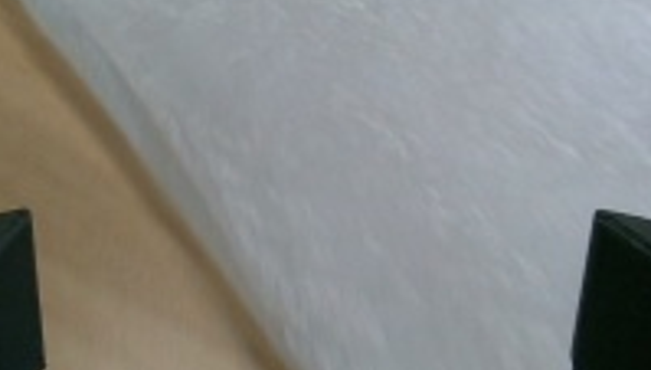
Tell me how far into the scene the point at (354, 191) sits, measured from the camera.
178 mm

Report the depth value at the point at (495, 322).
161 mm

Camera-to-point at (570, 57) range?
226 mm

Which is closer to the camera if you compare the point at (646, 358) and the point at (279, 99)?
the point at (646, 358)

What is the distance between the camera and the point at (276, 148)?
182 mm

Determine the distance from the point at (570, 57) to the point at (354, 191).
92 mm

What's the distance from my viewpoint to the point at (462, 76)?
212 mm

